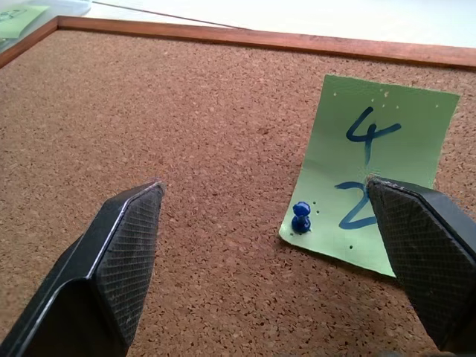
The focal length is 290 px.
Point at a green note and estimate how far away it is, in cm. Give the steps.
Position in the image: (405, 119)
Edges: (339, 259), (392, 85)
Span in pixels = √((392 − 339)² + (259 − 85)²) = 182 px
True span ≈ 7.3 cm
Depth = focal length × true span / span in pixels = 290 × 7.3 / 182 = 11.6 cm
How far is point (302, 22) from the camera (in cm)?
21.0
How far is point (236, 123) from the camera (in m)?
0.158
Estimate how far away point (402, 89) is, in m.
0.115
